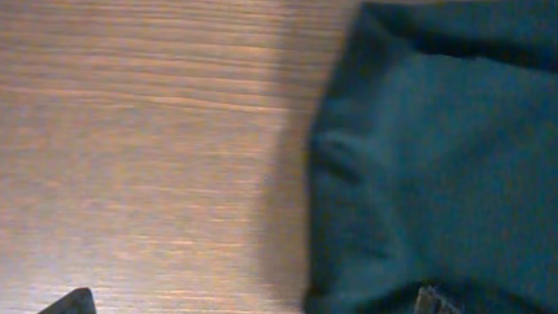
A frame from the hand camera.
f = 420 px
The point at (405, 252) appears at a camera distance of 21.5 cm.
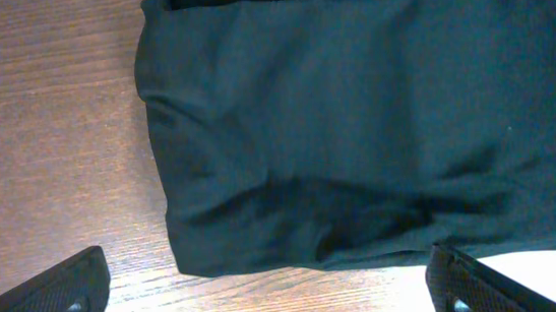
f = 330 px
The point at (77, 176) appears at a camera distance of 23.4 cm.
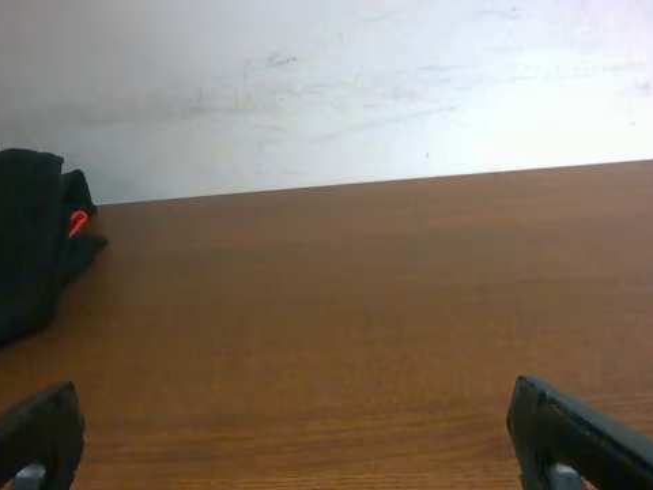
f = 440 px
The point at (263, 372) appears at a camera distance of 33.0 cm.
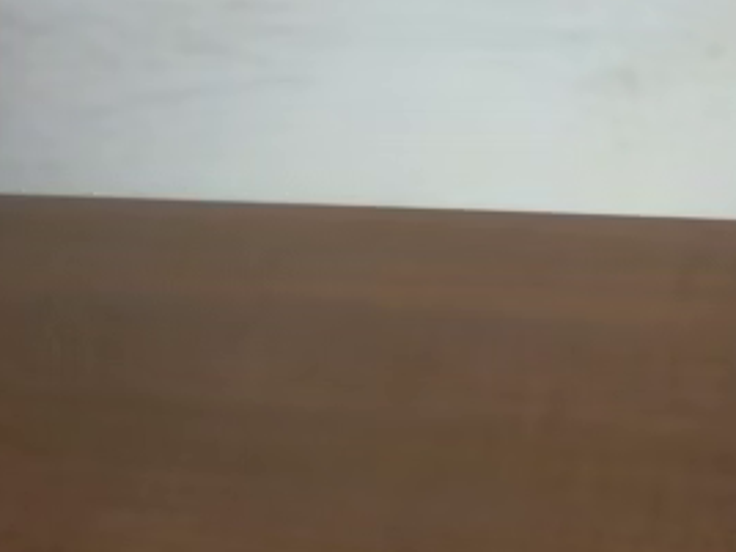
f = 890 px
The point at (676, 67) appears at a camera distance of 55.0 cm.
